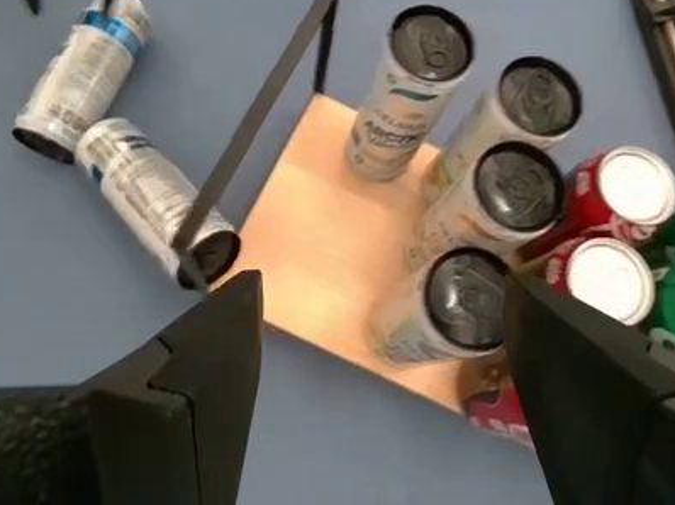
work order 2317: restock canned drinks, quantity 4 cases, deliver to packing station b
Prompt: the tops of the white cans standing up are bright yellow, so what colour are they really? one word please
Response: black

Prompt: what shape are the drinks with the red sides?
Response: they're cylinders with round, flat tops.

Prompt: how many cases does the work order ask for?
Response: the work order asks for 4 cases.

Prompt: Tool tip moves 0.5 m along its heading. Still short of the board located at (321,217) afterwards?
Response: no

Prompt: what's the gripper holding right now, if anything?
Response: nothing, its jaws are open

